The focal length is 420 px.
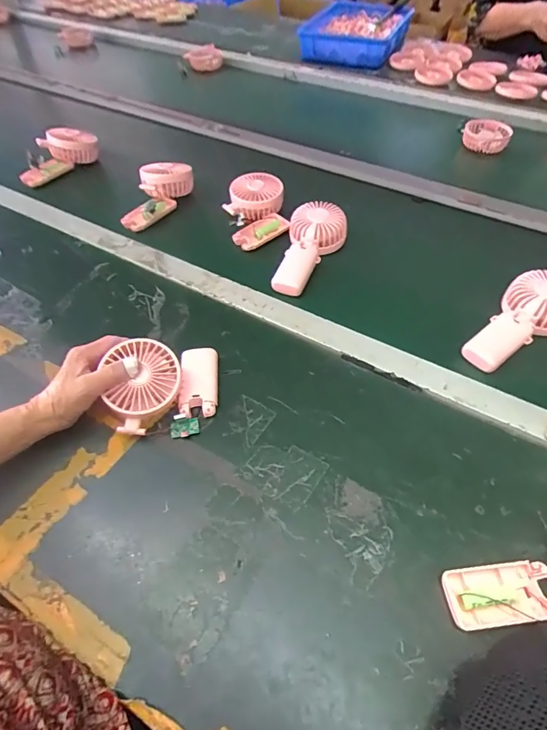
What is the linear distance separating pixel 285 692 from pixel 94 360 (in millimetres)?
357

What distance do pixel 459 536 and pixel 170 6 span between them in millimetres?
1996

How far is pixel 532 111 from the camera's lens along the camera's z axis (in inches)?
38.94

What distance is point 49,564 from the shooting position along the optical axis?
384 mm

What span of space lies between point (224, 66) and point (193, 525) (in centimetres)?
134.2

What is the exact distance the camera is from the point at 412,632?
35.0cm

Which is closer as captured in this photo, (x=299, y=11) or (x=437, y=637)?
(x=437, y=637)

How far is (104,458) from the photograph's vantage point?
0.449 metres

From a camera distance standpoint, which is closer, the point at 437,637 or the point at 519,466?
the point at 437,637

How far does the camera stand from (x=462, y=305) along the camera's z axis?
2.550 ft

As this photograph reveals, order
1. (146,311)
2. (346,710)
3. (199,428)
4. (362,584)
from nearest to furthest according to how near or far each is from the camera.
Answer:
(346,710) < (362,584) < (199,428) < (146,311)

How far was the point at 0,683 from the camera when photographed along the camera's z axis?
32.8cm

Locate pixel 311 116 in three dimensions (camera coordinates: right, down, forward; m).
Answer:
(0.110, -0.717, 1.207)

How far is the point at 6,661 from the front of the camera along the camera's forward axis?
0.344m

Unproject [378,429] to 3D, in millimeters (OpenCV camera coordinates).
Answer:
(118, 73, 468)

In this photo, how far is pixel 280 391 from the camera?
0.504 meters

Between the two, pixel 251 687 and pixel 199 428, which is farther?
pixel 199 428

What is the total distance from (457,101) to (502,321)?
78.7 cm

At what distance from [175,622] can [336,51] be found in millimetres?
1403

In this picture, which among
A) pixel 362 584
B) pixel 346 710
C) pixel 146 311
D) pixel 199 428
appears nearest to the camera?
pixel 346 710

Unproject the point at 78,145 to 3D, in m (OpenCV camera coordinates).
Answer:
(-0.376, -0.423, 0.804)

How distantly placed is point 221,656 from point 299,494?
152 millimetres

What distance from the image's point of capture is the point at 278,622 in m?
0.355
